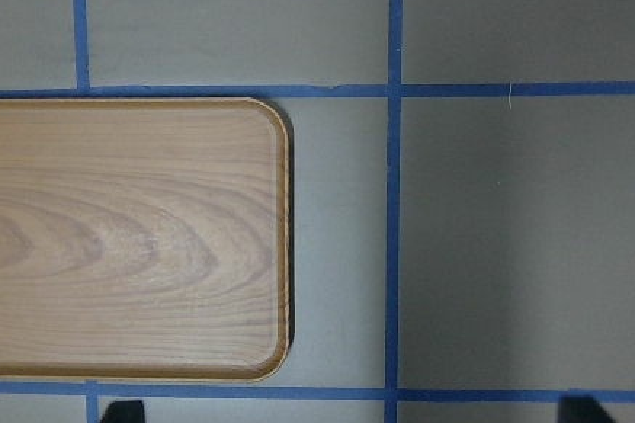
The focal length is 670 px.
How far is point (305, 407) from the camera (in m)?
0.539
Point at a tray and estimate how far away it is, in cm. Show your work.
Position in the image: (93, 234)
Edge pixels: (95, 101), (95, 378)
Apparent size = 378 - 101 = 277 px
Real size ≈ 22.4 cm
Distance from the camera = focal length · real size / apparent size = 670 · 22.4 / 277 = 54.2 cm
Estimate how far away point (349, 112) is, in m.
0.518
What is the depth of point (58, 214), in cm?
53.5
